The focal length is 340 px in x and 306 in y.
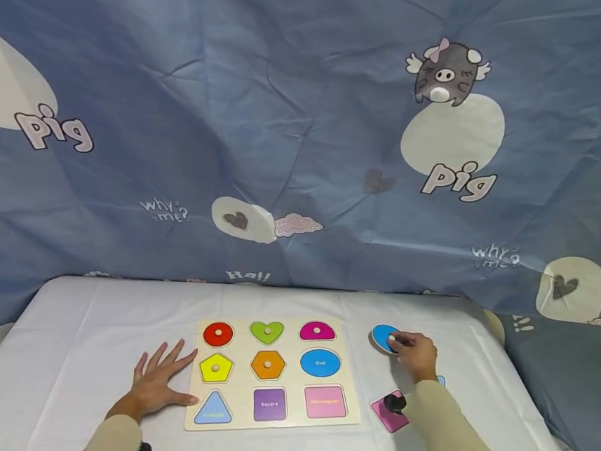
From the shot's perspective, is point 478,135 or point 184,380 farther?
point 184,380

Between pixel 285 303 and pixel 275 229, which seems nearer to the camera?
pixel 275 229

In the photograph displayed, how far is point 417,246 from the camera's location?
2.070 ft

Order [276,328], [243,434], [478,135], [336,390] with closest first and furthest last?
[478,135] < [243,434] < [336,390] < [276,328]

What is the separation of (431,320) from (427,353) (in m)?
0.178

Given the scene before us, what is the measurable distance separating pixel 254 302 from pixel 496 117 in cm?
56.8

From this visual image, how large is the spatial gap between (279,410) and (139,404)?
9.01 inches

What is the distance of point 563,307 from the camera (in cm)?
57.7

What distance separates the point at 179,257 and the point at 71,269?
242 mm

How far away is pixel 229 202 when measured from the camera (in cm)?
56.0

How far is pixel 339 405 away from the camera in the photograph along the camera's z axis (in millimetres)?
585

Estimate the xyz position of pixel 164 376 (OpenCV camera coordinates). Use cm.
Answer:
(-22.5, 27.7, 53.7)

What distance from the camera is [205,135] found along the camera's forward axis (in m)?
0.431

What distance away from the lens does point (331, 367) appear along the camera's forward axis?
2.089ft

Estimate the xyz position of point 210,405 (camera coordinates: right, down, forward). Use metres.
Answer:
(-0.153, 0.338, 0.552)

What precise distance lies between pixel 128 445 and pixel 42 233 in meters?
0.440

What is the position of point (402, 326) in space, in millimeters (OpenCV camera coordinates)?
(223, 244, 742)

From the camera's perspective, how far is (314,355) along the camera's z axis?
65.2cm

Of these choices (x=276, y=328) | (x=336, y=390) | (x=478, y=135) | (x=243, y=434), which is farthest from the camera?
(x=276, y=328)

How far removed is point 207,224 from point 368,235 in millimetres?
289

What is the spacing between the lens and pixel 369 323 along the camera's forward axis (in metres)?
0.738

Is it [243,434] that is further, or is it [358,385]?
[358,385]

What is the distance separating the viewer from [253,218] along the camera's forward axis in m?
0.573
